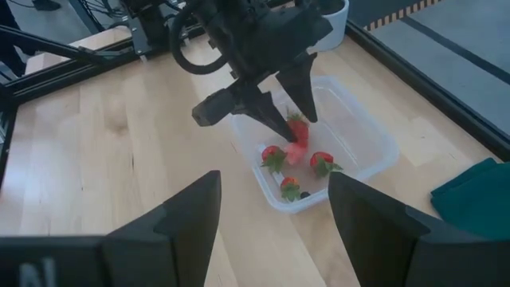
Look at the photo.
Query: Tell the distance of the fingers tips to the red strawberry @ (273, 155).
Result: ~256 mm
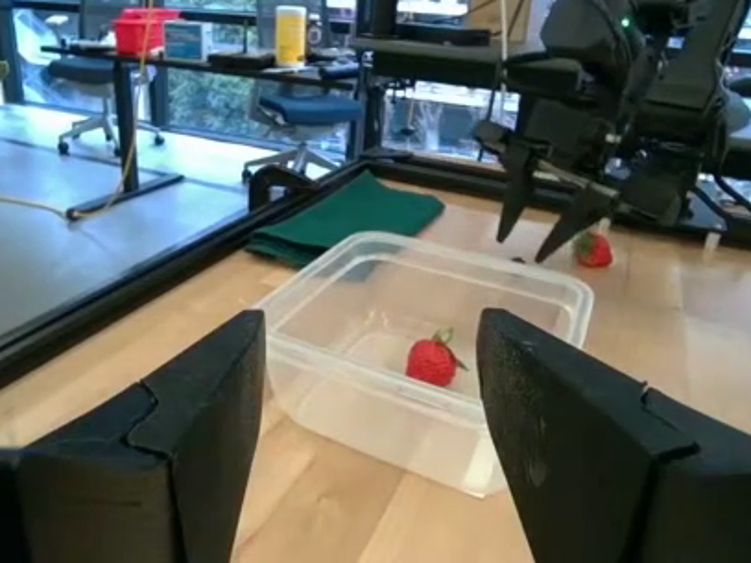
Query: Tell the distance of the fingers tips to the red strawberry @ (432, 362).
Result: ~282 mm
